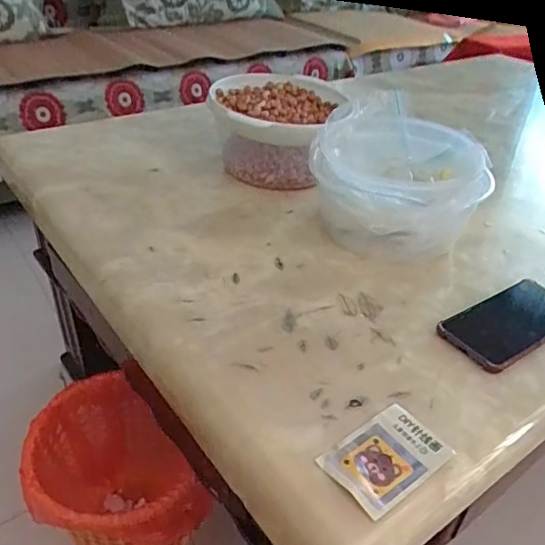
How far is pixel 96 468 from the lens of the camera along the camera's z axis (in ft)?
2.918

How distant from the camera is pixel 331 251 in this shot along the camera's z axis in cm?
69.5

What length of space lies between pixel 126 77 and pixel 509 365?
1356 millimetres

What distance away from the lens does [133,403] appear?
2.863 feet

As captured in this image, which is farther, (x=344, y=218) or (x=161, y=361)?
(x=344, y=218)

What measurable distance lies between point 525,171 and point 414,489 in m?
0.661

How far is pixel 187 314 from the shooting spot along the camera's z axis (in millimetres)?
568

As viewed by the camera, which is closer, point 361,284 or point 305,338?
point 305,338

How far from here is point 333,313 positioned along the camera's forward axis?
1.922ft

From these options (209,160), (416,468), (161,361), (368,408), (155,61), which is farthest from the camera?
(155,61)

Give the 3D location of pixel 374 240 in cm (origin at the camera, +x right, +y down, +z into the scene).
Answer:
(12.9, -4.0, 68.3)

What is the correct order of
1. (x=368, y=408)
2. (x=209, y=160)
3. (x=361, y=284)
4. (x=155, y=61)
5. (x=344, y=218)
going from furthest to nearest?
(x=155, y=61) > (x=209, y=160) > (x=344, y=218) > (x=361, y=284) > (x=368, y=408)

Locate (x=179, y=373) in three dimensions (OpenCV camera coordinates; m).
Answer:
(-0.089, 0.096, 0.513)

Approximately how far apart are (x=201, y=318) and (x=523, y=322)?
0.339 metres

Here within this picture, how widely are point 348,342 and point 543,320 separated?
215 mm

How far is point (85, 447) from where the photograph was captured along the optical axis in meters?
0.875

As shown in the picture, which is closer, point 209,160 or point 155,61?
point 209,160

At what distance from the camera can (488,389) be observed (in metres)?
0.505

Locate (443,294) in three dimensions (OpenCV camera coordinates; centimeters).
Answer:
(19.7, 2.5, 62.3)

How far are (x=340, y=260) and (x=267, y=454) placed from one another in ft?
1.001

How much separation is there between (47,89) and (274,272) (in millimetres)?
1194

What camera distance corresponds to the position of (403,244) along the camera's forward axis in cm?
68.2

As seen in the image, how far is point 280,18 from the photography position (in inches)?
88.44
